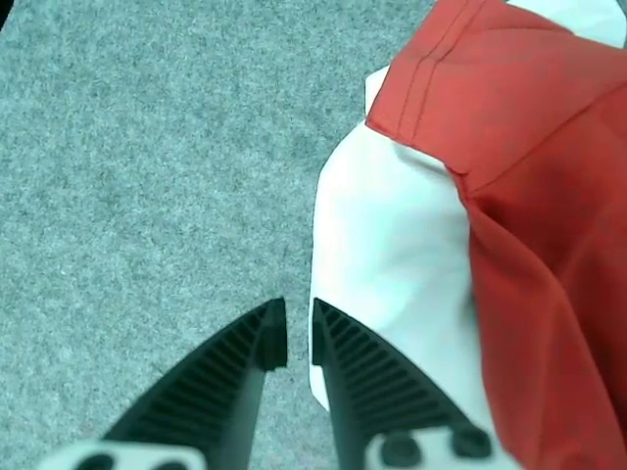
The distance of the white shirt at (392, 246) from the red shirt at (549, 246) is about 0.05 m.
The 3D distance between the spot at pixel (469, 323) and the spot at pixel (610, 162) comes to 0.07 m.
Looking through the camera, the red shirt at (549, 246) is about 0.14 m away.
The camera is separated from the white shirt at (392, 246) by 0.17 m.
The estimated depth of the spot at pixel (240, 362) from the camera is 0.10 m.
The depth of the spot at pixel (545, 66) is 0.15 m.
The z-distance from the camera to the spot at pixel (430, 290) is 0.16 m.
The scene depth at the spot at pixel (576, 242) is 0.14 m.
